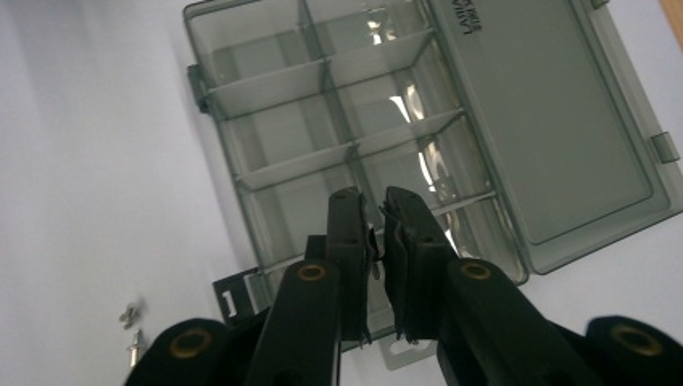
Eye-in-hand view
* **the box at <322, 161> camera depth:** 19.7cm
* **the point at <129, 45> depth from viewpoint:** 21.9cm
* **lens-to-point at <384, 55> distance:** 20.1cm
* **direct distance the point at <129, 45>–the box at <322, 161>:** 14.7cm
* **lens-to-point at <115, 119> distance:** 21.3cm
